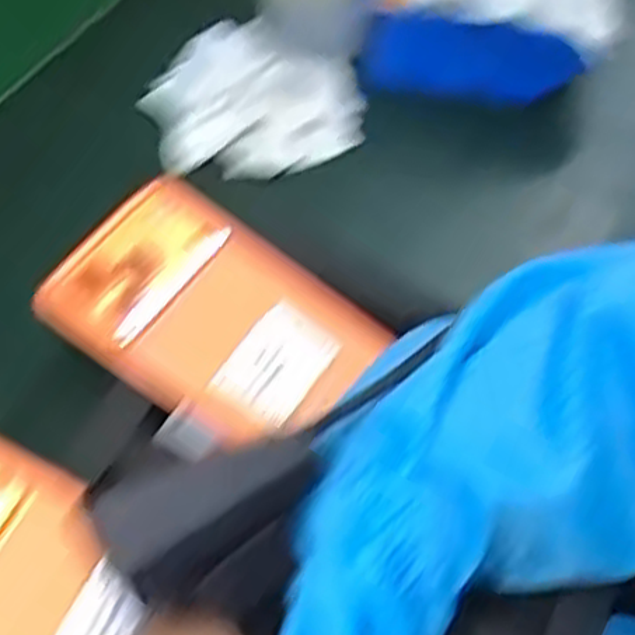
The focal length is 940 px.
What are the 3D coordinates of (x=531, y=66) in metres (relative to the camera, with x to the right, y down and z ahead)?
(0.117, -0.137, 0.495)

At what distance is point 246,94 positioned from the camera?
516 mm

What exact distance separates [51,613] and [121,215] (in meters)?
0.164

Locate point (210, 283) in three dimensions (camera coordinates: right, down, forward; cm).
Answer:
(-4.7, -1.6, 42.2)

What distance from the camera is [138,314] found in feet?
1.342

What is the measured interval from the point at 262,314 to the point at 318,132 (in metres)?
0.132

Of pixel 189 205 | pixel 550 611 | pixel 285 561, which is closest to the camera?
pixel 285 561

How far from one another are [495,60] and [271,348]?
212 mm

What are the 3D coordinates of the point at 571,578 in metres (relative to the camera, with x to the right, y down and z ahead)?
(0.093, 0.094, 0.344)

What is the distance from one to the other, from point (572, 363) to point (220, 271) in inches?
6.93

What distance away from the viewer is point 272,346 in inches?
16.06

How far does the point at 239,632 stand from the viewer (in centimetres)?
28.4

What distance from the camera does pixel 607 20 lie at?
488 millimetres

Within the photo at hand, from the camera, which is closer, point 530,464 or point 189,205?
point 530,464

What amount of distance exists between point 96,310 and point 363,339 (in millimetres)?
117

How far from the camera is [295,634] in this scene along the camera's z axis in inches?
11.06

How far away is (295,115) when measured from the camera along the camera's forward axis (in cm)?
51.1

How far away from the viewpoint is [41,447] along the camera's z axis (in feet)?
1.567

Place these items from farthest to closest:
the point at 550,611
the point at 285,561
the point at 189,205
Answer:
the point at 189,205, the point at 550,611, the point at 285,561

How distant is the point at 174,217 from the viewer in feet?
1.410

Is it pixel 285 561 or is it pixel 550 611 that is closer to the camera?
pixel 285 561

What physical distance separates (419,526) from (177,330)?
0.497 ft
